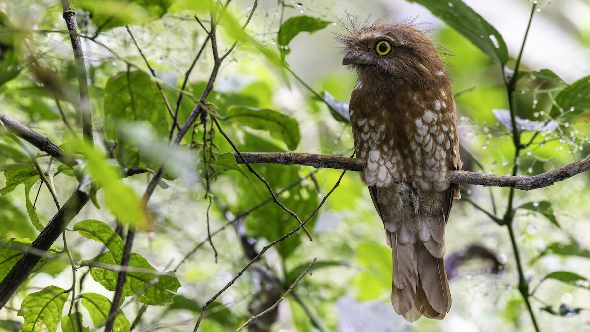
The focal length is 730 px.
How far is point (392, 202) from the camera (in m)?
0.781
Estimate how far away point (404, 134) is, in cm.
73.7
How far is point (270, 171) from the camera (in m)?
0.807
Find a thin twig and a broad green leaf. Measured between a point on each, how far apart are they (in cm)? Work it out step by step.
Thin twig: pixel (263, 251), depth ≈ 57.7 cm
Broad green leaf: pixel (132, 109), depth ≈ 63.3 cm
Gap in the image plane ≈ 16.5 cm
Depth gap = 63.3 - 57.7 = 5.6 cm
Straight-line distance = sqrt(gap in the image plane^2 + depth gap^2) = sqrt(16.5^2 + 5.6^2) = 17.4 cm
